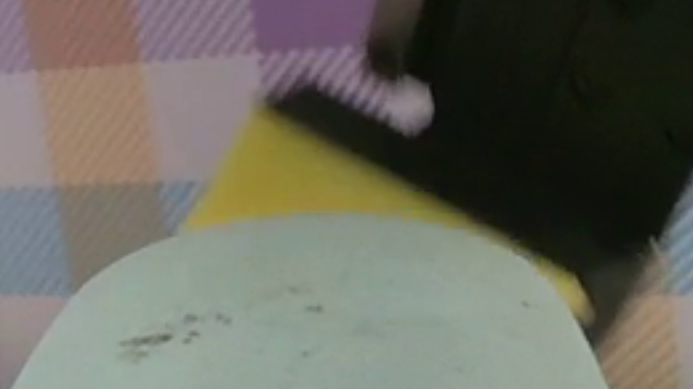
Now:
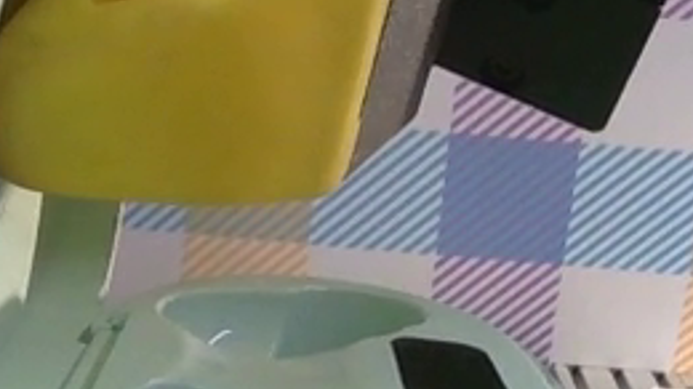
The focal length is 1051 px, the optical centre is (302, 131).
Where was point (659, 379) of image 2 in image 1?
out of view
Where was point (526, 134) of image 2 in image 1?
out of view
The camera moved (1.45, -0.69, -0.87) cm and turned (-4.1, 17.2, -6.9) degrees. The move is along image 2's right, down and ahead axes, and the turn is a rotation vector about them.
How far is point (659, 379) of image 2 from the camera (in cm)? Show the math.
In image 1: out of view, so can't triangulate
Depth ≈ 72.9 cm
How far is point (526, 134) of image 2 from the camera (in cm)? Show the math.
In image 1: out of view, so can't triangulate
Depth ≈ 69.8 cm
